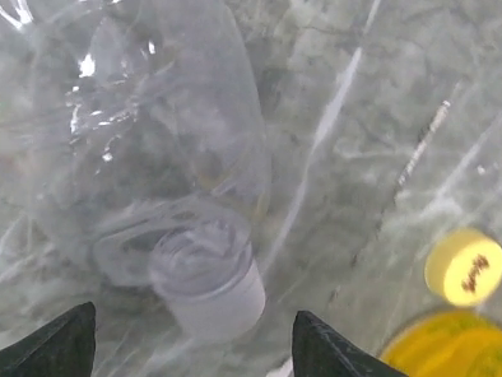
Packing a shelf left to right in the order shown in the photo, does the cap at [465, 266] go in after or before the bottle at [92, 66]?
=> after
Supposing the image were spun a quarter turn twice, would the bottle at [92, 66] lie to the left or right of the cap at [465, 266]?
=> right
